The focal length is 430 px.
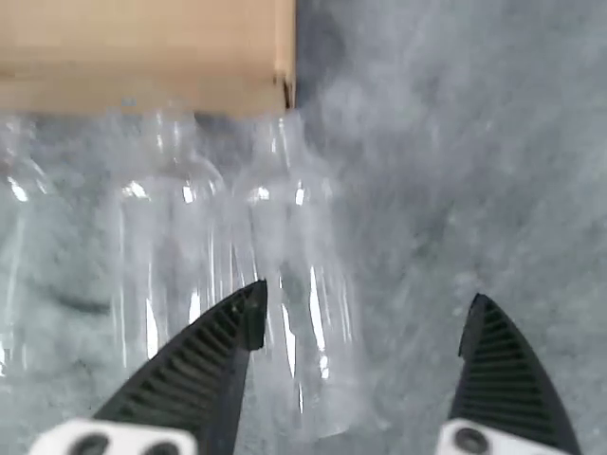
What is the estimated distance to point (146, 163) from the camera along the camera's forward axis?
0.175m

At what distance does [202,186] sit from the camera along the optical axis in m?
0.177

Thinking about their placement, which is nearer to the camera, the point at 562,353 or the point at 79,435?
the point at 79,435

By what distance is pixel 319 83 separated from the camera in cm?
17.8

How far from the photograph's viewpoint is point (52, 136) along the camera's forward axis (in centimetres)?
17.3

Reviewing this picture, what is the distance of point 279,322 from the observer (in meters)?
0.182

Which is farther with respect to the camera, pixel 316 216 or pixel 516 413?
pixel 316 216

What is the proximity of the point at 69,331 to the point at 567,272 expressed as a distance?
0.209 metres

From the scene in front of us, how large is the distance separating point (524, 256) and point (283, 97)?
0.119 meters

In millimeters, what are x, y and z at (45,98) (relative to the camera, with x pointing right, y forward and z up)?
(-104, 167, 51)

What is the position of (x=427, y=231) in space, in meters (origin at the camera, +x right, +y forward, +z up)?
(0.048, 0.180, -0.001)

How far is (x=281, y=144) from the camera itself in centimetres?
17.8

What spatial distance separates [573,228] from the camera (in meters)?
0.180

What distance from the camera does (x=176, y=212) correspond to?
17.7 cm

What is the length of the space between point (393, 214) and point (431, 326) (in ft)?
0.166

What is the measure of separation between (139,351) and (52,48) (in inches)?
4.90

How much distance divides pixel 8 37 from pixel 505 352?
0.206 m

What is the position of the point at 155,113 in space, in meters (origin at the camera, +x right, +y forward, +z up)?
(-0.064, 0.175, 0.047)

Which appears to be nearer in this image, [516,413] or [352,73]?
[516,413]

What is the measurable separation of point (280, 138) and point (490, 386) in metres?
0.123

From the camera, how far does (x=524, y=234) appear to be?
0.590 feet
